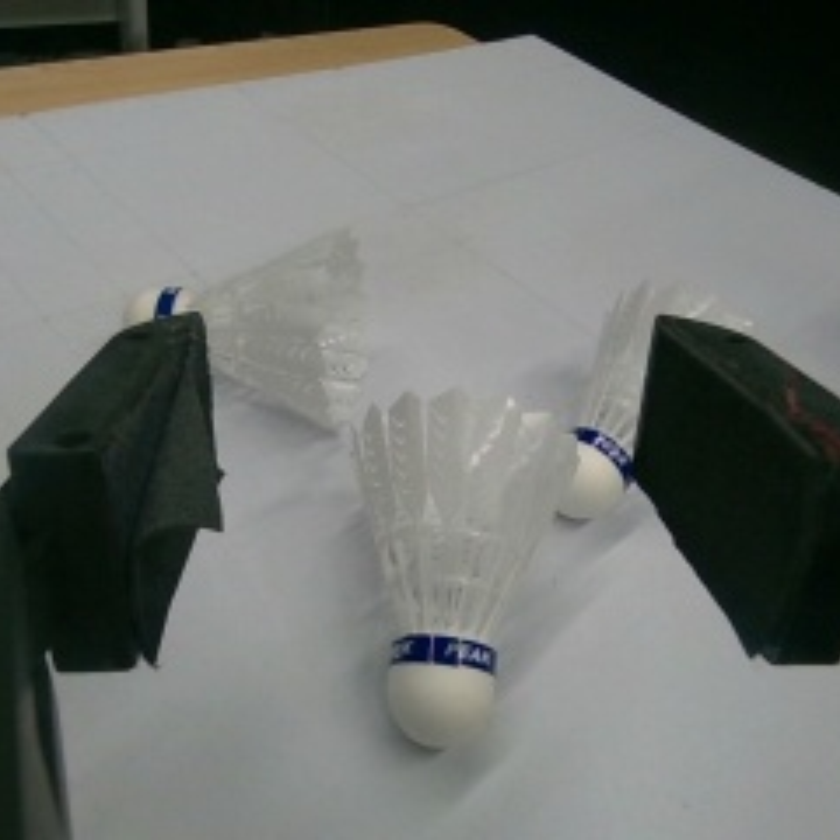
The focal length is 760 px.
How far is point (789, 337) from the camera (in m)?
0.35
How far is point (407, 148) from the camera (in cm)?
42.0
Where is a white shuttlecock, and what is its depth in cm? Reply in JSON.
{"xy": [463, 463], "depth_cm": 18.5}
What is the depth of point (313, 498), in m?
0.23
